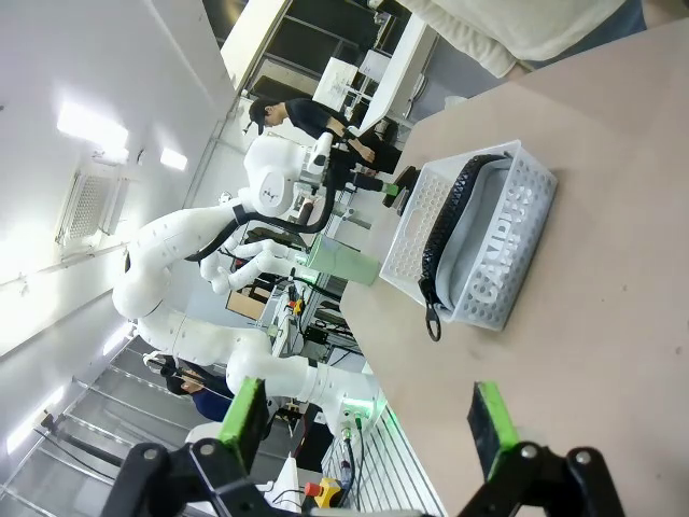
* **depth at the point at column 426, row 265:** 16.7 inches.
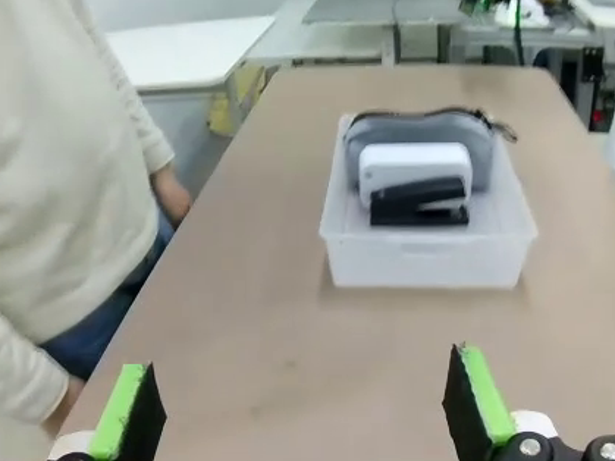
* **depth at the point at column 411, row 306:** 20.6 inches.
